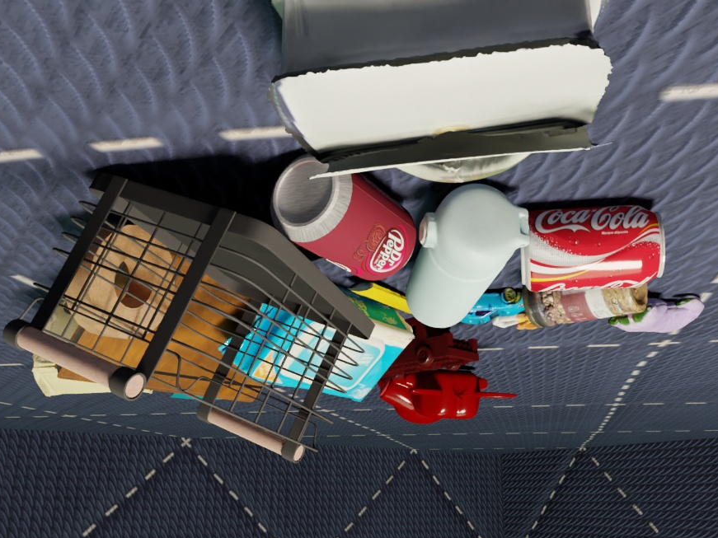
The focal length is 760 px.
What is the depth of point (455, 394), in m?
1.036
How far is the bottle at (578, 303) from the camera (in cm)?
72.5
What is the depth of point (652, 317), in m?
0.830
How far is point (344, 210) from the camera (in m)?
0.502
